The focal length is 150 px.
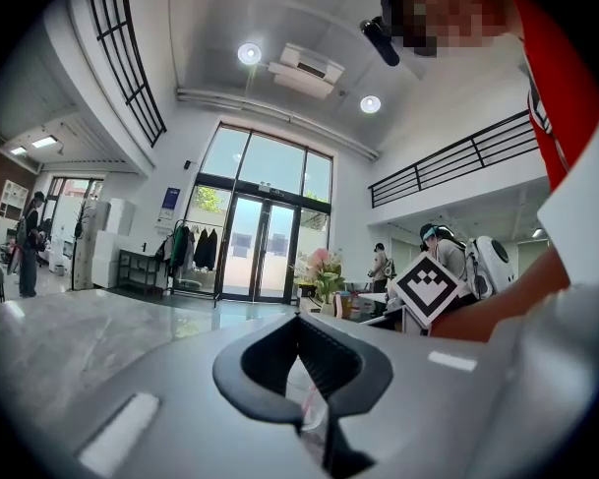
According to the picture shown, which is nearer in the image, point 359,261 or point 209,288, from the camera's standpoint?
point 209,288

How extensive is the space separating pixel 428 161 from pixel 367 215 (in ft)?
7.414

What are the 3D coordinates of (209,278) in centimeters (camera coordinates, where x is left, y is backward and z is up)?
(195.3, -286.2, -84.7)

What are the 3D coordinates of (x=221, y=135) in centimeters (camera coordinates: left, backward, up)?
(206.1, -322.8, 279.0)

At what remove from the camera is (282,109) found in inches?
123.91

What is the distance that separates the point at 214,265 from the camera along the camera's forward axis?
2883 mm

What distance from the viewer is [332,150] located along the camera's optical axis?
4.189 meters

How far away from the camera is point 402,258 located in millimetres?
4814

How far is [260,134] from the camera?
11.938 ft

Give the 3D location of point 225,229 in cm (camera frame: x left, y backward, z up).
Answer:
(159.0, -301.1, 21.6)

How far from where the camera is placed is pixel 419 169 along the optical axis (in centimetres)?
291.3

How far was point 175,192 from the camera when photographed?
2.437m

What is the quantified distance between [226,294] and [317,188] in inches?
141.33

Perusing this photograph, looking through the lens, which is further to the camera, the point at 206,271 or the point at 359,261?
the point at 359,261

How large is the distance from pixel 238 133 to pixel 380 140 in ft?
14.702

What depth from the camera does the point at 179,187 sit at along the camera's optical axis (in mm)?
2478

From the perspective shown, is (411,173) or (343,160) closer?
(411,173)

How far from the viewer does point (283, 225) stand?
361.6 centimetres

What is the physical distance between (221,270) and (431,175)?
5.277 meters

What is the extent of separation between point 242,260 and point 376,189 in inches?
172.35

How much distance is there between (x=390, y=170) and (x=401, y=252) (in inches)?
114.40
